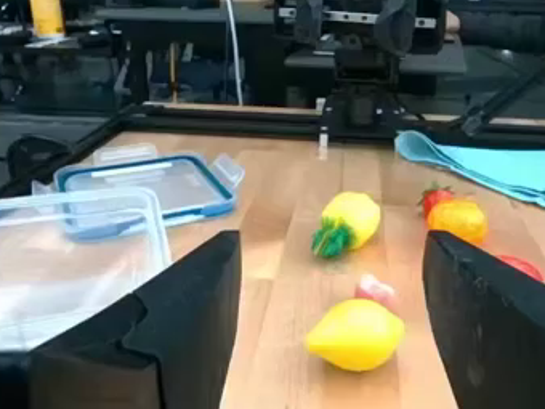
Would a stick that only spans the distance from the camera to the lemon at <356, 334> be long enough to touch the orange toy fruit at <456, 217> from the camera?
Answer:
No
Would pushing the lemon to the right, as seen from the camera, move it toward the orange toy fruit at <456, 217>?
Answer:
Yes
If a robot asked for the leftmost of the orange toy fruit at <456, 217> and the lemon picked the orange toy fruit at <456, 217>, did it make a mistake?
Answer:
Yes
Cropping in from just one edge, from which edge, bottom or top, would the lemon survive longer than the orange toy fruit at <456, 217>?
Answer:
Top
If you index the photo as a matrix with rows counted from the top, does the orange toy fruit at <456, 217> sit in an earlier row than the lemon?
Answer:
Yes
